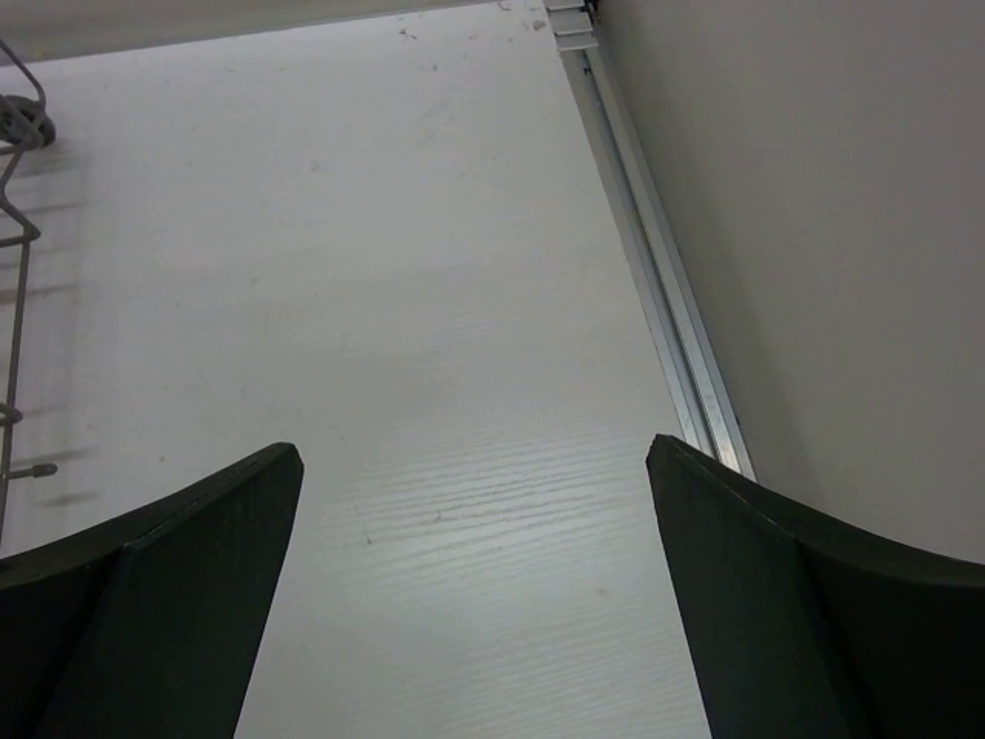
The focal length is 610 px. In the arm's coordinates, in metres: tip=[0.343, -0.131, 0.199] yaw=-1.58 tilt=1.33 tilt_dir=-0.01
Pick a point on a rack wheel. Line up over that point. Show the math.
Rack wheel: pixel (33, 107)
Going straight down, the gripper lands at: (487, 563)
Error right in the picture ≈ -0.292 m
Error up in the picture ≈ 0.278 m
Picture right, in the arm's axes = (cos(yaw), sin(yaw)) = (cos(-1.58), sin(-1.58)) = (-0.009, -1.000)
Picture up, in the arm's axes = (-sin(yaw), cos(yaw)) = (1.000, -0.009)
Move = error right × picture right + error up × picture up = -0.292 × (-0.009, -1.000) + 0.278 × (1.000, -0.009) = (0.281, 0.289) m
Target = tip + move = (0.343, -0.131) + (0.281, 0.289) = (0.624, 0.158) m
Distance to move = √(0.281² + 0.289²) = 0.403 m
Lined up before moving (within 0.02 m)? 0.403 ≥ 0.02, so no
